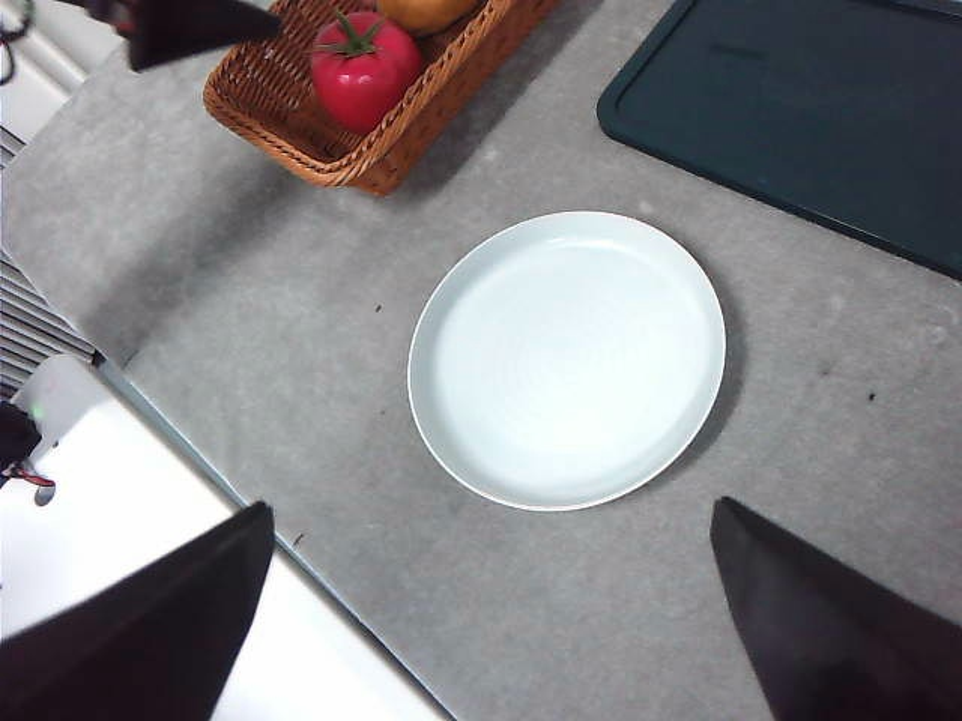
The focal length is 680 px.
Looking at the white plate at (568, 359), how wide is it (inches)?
7.2
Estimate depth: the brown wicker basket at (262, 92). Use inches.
21.4
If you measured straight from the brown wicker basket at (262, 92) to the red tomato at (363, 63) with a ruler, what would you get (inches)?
4.9
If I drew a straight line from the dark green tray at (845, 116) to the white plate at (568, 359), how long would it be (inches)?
8.4
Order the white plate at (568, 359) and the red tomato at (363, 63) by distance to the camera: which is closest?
white plate
